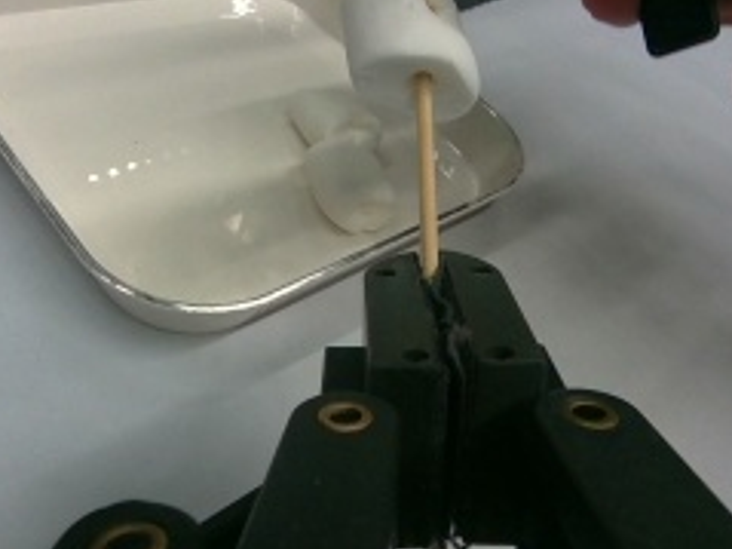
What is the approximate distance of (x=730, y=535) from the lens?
52 mm

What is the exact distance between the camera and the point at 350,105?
23.8 cm

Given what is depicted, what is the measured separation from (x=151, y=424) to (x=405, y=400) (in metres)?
0.09

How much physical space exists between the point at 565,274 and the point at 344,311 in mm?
83

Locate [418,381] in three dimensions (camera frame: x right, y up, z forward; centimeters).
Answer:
(0.6, -1.2, 7.2)

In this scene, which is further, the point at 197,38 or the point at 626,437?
the point at 197,38

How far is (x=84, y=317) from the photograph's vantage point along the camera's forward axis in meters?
0.16

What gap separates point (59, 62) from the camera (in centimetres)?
20.9

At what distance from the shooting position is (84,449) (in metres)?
0.14

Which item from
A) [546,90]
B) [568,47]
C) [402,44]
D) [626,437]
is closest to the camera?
[626,437]

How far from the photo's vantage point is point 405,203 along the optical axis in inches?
8.36

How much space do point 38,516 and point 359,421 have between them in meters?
0.09

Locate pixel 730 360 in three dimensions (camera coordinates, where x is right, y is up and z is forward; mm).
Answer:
(121, -29, 219)

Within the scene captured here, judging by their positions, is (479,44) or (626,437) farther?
(479,44)

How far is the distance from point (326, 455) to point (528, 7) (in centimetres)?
34.5

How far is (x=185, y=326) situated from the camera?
0.506 feet

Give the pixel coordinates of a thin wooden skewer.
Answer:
(424,176)

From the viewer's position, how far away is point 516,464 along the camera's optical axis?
74 mm
